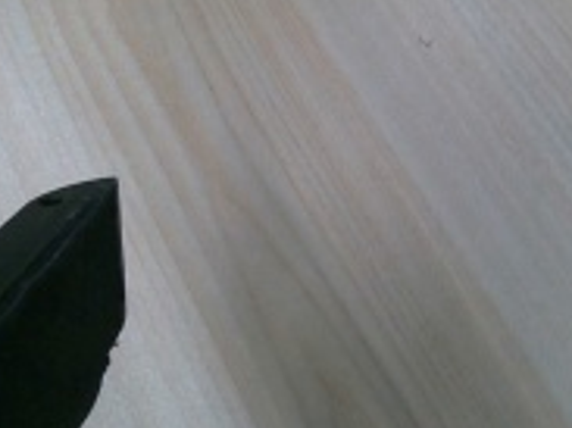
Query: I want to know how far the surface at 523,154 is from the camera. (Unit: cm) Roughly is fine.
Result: 15 cm
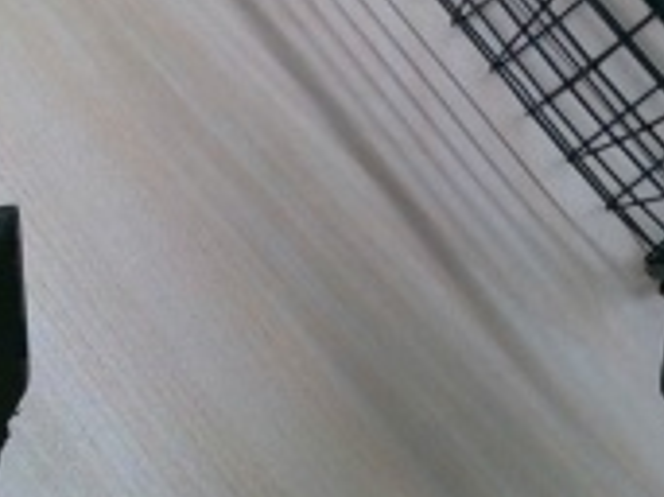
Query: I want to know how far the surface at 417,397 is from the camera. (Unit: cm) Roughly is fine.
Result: 18 cm
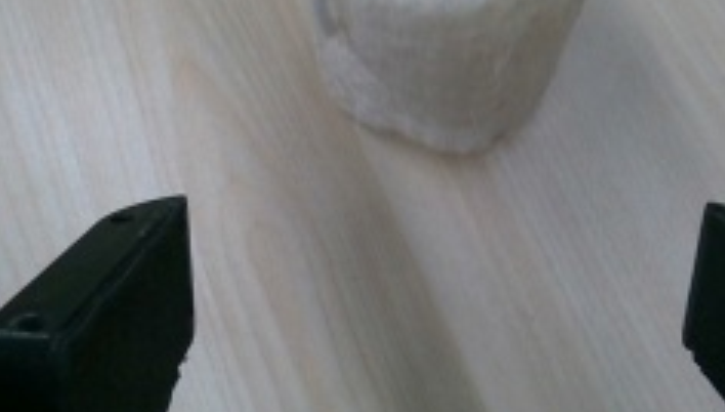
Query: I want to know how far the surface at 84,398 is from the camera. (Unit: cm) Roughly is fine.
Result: 7 cm
